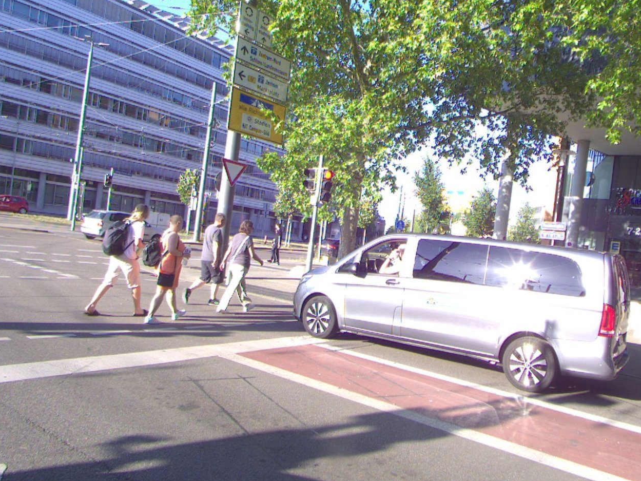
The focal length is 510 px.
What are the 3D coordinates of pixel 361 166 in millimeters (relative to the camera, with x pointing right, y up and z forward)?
(1354, 2287, 16296)

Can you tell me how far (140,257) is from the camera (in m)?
7.91

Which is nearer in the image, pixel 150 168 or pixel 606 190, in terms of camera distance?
pixel 606 190

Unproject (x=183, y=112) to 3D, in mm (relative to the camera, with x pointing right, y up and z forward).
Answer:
(-17779, 16246, 70099)

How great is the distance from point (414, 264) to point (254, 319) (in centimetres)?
354

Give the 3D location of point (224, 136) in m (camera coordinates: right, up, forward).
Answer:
(-13.56, 14.34, 75.36)

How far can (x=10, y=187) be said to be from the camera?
56.1 m

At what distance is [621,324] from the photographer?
5766 millimetres

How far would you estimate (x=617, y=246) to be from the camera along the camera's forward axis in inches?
1283

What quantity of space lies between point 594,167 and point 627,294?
36858mm

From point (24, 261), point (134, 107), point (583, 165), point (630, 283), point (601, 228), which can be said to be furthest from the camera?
point (134, 107)

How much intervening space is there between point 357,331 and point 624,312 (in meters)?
3.79

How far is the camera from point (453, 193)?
160 ft

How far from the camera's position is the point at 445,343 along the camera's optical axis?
6.88 m

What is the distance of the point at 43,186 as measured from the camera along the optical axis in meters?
59.0

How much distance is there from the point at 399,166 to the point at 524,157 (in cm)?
643

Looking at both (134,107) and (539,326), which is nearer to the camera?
(539,326)

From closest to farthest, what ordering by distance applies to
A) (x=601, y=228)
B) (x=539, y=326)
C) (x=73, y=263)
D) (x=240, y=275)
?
(x=539, y=326)
(x=240, y=275)
(x=73, y=263)
(x=601, y=228)

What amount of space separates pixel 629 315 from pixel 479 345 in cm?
198

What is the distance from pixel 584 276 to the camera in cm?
585

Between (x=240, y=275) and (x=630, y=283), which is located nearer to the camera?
(x=630, y=283)

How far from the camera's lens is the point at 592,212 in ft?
120

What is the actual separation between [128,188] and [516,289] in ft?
216
